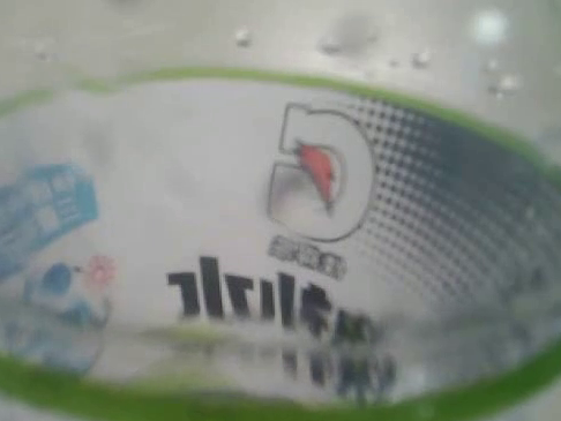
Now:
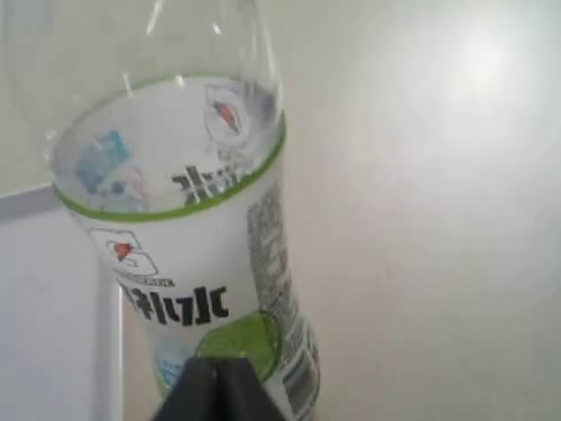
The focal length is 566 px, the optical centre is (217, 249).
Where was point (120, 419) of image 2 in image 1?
out of view
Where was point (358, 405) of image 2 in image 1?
out of view
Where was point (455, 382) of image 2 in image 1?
out of view
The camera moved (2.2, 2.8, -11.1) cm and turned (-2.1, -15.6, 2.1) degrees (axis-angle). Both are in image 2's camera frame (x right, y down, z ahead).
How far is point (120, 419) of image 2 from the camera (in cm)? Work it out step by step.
Match in image 1: out of view, so can't triangulate
Depth by eye ≈ 27.1 cm
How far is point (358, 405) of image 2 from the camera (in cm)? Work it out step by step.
Match in image 1: out of view, so can't triangulate
Depth by eye ≈ 24.9 cm
